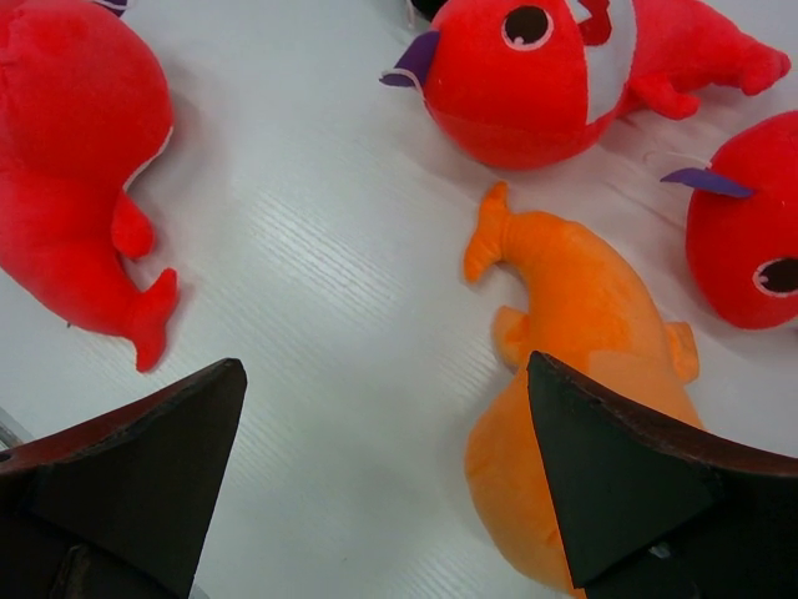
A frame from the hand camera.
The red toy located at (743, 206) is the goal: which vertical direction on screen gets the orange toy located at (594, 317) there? up
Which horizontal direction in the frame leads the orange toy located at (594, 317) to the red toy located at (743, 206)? right
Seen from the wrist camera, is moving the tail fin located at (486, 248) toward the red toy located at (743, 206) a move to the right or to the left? right
